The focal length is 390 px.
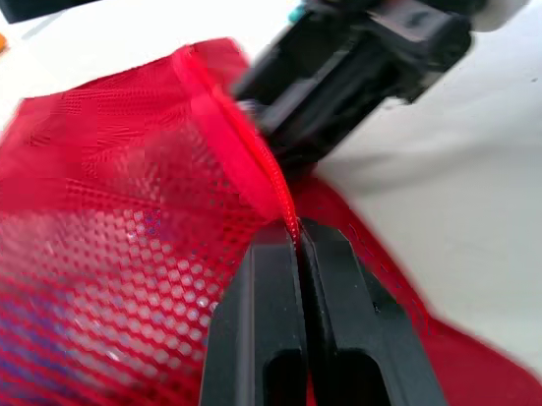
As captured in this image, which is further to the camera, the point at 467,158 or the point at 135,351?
the point at 467,158

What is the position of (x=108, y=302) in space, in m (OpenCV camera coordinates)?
(-0.050, 0.030, 0.117)

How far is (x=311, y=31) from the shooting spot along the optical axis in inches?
5.29

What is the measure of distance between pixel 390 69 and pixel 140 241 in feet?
0.331

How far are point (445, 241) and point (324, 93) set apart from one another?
0.064 m

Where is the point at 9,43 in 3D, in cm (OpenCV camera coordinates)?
(-35.0, -21.3, 49.4)

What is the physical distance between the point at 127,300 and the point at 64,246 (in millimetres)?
40

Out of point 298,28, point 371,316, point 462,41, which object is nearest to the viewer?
point 371,316

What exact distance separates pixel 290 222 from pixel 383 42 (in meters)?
0.067

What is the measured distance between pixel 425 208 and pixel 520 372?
0.057 m

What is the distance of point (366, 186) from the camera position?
15.3 cm

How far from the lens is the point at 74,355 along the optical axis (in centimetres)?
10.7

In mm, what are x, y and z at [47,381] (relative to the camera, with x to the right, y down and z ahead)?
(-61, 49, 104)

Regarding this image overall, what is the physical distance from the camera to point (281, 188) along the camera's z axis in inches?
3.99

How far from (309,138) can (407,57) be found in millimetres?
44

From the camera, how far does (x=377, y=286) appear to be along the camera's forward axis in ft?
0.218

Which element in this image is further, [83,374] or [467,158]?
[467,158]

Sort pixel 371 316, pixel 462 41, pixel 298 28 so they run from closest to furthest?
pixel 371 316, pixel 462 41, pixel 298 28

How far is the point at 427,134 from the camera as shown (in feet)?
0.550

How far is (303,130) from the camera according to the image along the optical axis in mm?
138

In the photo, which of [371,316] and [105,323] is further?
[105,323]

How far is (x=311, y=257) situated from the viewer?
0.073 m

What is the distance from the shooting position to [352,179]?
157 mm
